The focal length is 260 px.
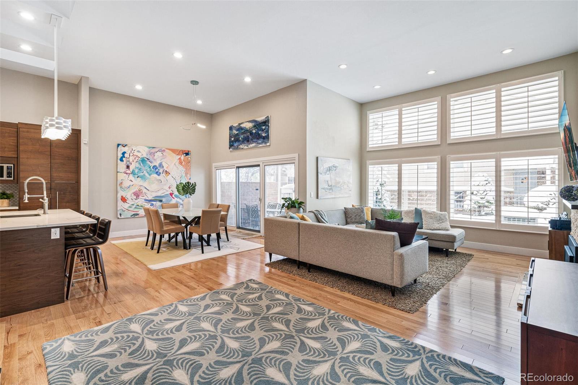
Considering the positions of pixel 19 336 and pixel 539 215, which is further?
pixel 539 215

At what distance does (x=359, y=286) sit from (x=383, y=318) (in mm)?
798

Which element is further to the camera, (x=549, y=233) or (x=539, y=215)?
(x=539, y=215)

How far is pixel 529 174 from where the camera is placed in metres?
4.94

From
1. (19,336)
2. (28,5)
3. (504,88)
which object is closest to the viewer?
(19,336)

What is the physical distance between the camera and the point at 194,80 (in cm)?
579

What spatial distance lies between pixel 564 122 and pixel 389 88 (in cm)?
402

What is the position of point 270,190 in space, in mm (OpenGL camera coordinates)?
(-478, 42, -6738)

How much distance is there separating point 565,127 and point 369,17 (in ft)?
8.57

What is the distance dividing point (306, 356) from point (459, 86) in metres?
6.31

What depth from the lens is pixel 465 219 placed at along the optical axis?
18.6ft

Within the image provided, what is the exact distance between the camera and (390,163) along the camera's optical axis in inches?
268

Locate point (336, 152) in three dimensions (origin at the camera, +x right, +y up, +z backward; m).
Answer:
(1.19, 0.99, -6.54)

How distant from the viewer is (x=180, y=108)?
7.79 meters

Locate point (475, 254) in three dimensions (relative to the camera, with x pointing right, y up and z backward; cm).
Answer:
(358, -119, -504)

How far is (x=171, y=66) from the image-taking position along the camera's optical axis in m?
5.13

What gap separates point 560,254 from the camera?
3.57m

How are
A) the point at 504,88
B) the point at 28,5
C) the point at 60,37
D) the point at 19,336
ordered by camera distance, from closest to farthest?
the point at 19,336
the point at 28,5
the point at 60,37
the point at 504,88

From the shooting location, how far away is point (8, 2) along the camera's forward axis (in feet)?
10.9

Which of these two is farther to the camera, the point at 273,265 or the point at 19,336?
the point at 273,265

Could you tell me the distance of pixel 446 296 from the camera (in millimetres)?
3133

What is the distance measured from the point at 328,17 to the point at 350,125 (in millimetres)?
3635

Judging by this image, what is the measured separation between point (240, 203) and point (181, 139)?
261 centimetres
